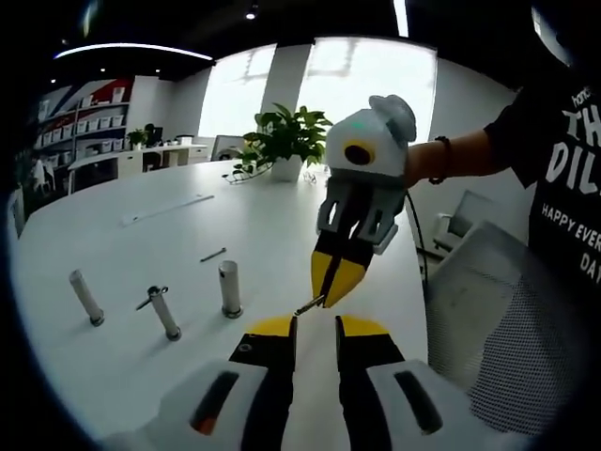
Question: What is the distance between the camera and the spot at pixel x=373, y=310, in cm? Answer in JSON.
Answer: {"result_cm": 24.6}

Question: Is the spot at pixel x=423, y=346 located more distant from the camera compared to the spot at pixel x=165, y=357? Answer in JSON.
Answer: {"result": true}

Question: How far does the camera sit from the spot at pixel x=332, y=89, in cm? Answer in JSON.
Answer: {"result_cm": 218.3}

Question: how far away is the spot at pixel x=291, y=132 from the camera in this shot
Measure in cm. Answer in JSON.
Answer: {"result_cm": 77.7}

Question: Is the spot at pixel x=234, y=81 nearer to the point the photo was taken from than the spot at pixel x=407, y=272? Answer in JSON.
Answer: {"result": false}

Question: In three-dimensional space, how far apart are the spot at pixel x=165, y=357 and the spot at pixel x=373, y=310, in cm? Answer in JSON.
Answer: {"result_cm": 25.6}

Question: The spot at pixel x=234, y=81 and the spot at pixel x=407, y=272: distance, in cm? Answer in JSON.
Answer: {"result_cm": 413.6}

